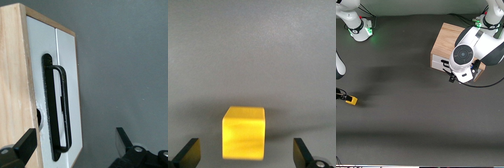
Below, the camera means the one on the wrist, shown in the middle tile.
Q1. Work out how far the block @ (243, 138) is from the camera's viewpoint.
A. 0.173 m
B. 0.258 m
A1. A

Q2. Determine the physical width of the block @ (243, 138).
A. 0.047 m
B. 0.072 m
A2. A

